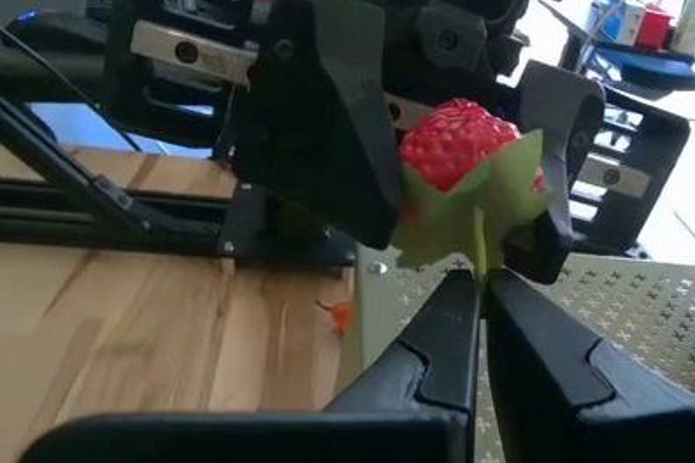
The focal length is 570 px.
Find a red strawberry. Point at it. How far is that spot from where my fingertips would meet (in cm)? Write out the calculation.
Where the fingertips would meet: pixel (487, 286), depth: about 10.9 cm
Red strawberry: pixel (458, 135), depth: about 11.0 cm
Ahead = object depth - fingertip depth = 11.0 - 10.9 = 0.1 cm
Right of the fingertips: about -0.5 cm
Down from the fingertips: about -2.9 cm
Total distance = sqrt(ahead^2 + right^2 + down^2) = sqrt(0.1^2 + (-0.5)^2 + (-2.9)^2) = 2.9 cm
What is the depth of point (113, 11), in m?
0.152
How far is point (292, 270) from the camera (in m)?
0.517
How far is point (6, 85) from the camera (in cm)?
63.0
